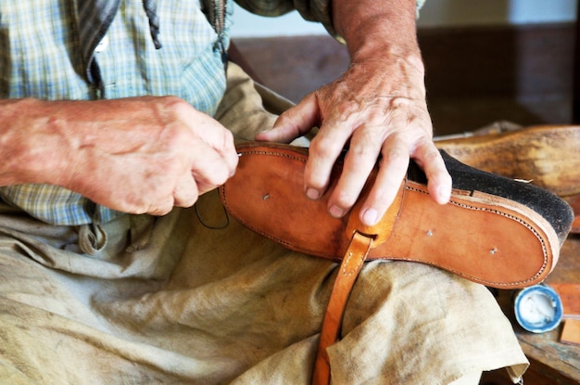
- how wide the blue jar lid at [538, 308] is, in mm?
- ~54 mm
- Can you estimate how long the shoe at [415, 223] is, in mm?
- ~287 mm
